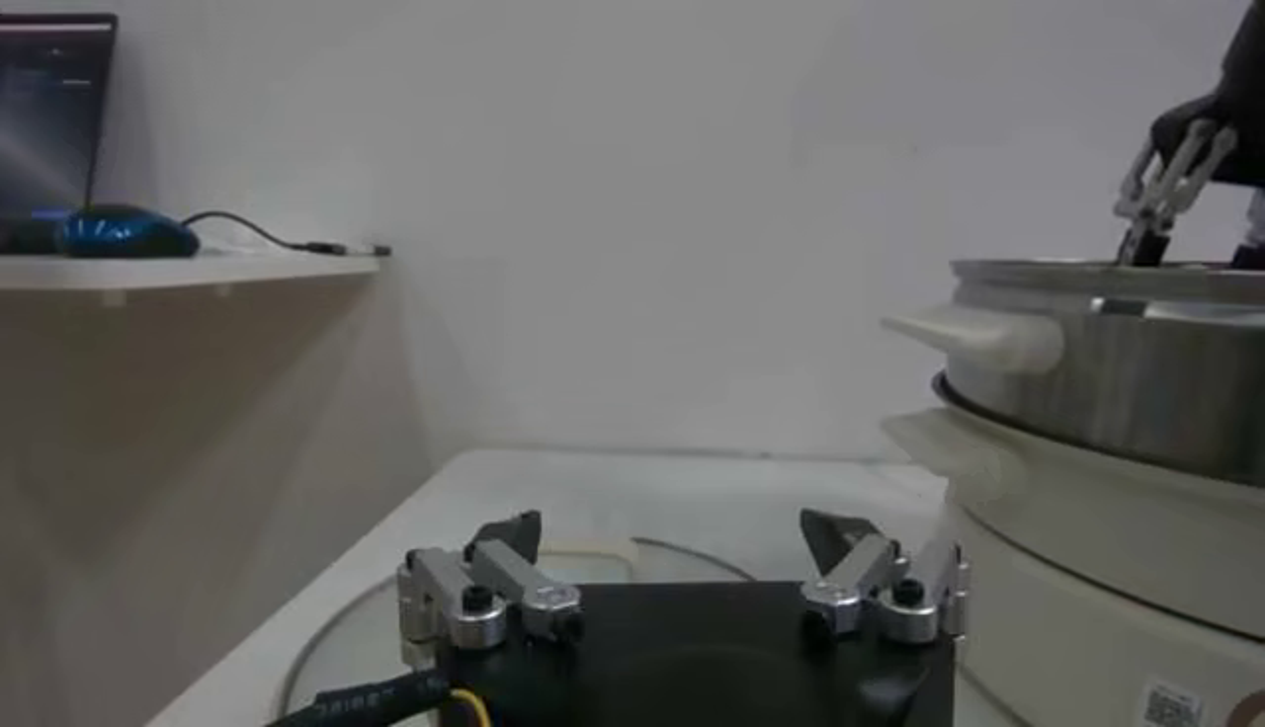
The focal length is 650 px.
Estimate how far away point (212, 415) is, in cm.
74.2
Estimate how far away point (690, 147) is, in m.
0.650
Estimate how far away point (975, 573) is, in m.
0.321
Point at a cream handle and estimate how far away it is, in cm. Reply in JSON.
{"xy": [1009, 342], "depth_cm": 26.7}
